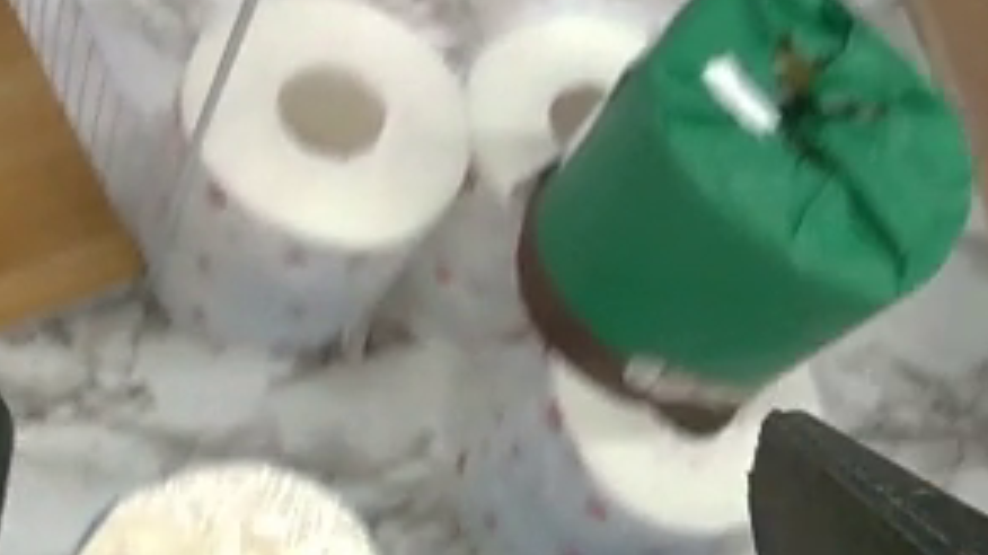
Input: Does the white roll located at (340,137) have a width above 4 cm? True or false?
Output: true
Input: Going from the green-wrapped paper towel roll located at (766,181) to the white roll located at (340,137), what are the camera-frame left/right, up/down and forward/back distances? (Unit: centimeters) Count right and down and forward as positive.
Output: -13.0, -2.4, 10.3
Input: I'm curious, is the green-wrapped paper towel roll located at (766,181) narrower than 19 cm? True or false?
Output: true
